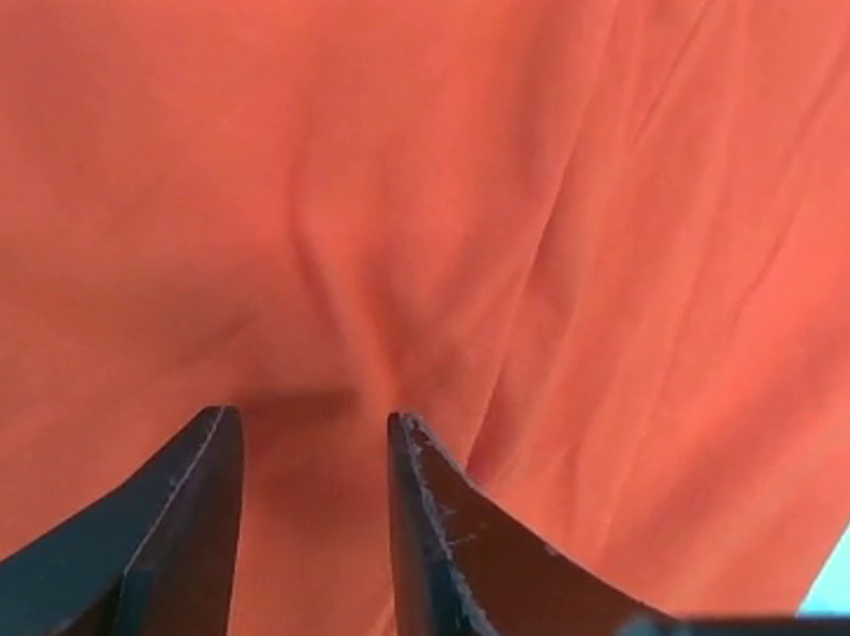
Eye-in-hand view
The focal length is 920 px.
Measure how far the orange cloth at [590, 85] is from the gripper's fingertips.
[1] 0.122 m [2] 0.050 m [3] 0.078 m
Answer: 3
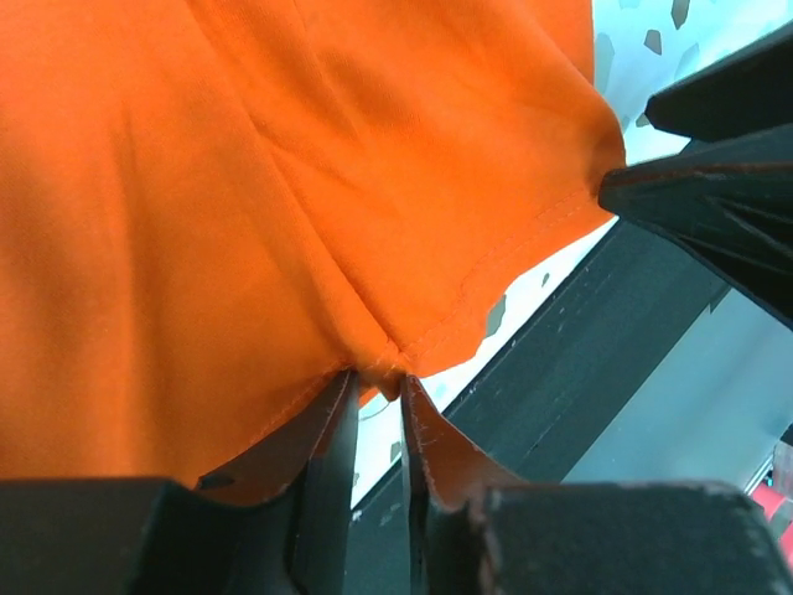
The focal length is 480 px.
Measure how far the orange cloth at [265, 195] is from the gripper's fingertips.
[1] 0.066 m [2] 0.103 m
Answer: 1
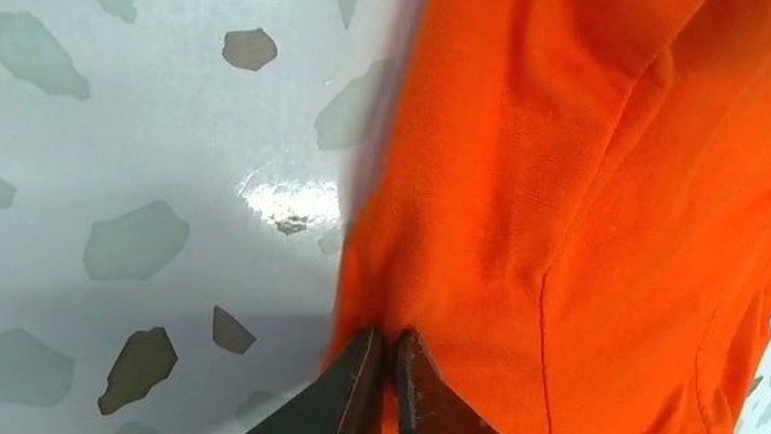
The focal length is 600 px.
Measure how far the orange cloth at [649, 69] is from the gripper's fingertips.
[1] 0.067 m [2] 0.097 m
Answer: 2
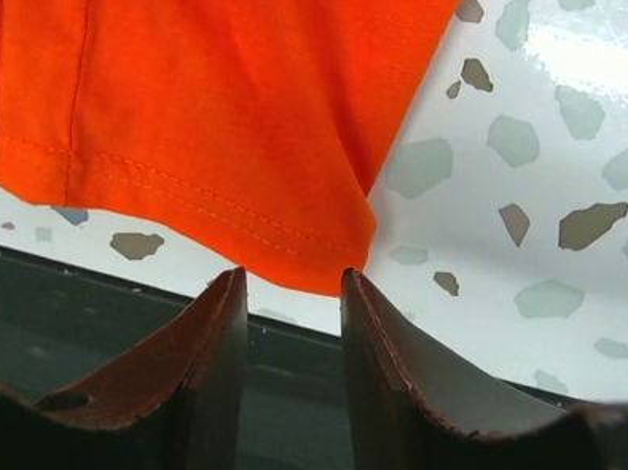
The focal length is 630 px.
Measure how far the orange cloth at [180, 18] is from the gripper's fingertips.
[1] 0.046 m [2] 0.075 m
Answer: 2
